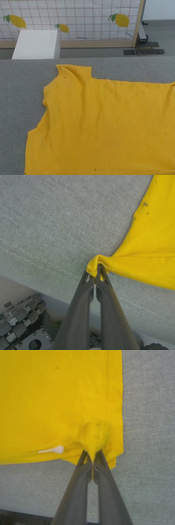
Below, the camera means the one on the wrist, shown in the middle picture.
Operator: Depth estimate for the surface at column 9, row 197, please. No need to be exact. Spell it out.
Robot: ten centimetres
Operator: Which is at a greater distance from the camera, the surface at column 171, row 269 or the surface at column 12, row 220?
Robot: the surface at column 171, row 269
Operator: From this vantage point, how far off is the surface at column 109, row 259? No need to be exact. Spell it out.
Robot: twelve centimetres
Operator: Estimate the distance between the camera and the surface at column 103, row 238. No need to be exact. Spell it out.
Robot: eleven centimetres
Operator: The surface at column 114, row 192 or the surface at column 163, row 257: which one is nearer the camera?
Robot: the surface at column 114, row 192
